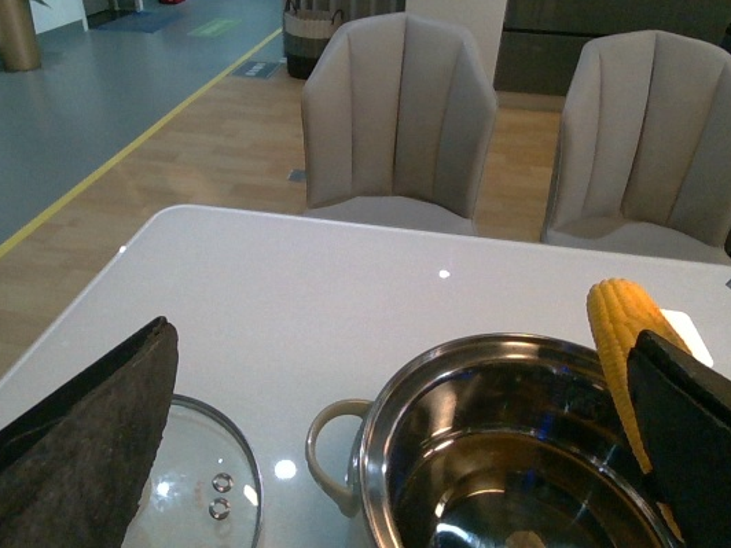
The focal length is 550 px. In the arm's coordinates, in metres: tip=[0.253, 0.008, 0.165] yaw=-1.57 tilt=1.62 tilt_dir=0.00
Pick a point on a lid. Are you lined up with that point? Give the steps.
Lid: at (194, 493)
Going straight down, the gripper lands: below the image
Gap right in the image: about -0.128 m
Gap up in the image: about 0.225 m
Image right, in the arm's axes = (cos(yaw), sin(yaw)) = (cos(-1.57), sin(-1.57)) = (0.001, -1.000)
Image up, in the arm's axes = (-sin(yaw), cos(yaw)) = (1.000, 0.001)
Move = gap right * image right + gap up * image up = -0.128 * (0.001, -1.000) + 0.225 * (1.000, 0.001) = (0.225, 0.128) m
New position = tip + move = (0.253, 0.008) + (0.225, 0.128) = (0.478, 0.136) m
Distance to move = sqrt(0.225^2 + 0.128^2) = 0.259 m
Lined up (within 0.02 m)? 0.259 >= 0.02, so no
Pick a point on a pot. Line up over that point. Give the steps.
Pot: at (385, 437)
Going straight down, the gripper lands: below the image
Gap right in the image: about 0.021 m
Gap up in the image: about 0.174 m
Image right, in the arm's axes = (cos(yaw), sin(yaw)) = (cos(-1.57), sin(-1.57)) = (0.001, -1.000)
Image up, in the arm's axes = (-sin(yaw), cos(yaw)) = (1.000, 0.001)
Move = gap right * image right + gap up * image up = 0.021 * (0.001, -1.000) + 0.174 * (1.000, 0.001) = (0.174, -0.021) m
New position = tip + move = (0.253, 0.008) + (0.174, -0.021) = (0.427, -0.013) m
Distance to move = sqrt(0.174^2 + (-0.021)^2) = 0.175 m
Already lined up (within 0.02 m)? 0.175 >= 0.02, so no
